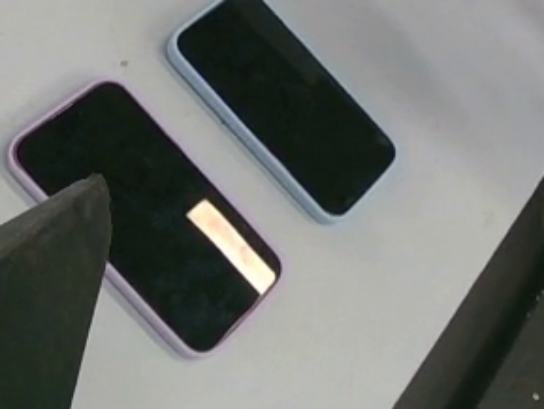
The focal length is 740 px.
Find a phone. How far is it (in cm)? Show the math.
Position in the image: (187, 264)
Edge pixels: (51, 113), (242, 320)
Size in the image = √((242 - 51)² + (320 - 113)²) = 282 px
True size ≈ 15.0 cm
Distance = focal length × true size / size in the image = 740 × 15.0 / 282 = 39.4 cm
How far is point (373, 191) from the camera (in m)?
0.463
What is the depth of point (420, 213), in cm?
47.3
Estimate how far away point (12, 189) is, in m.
0.372
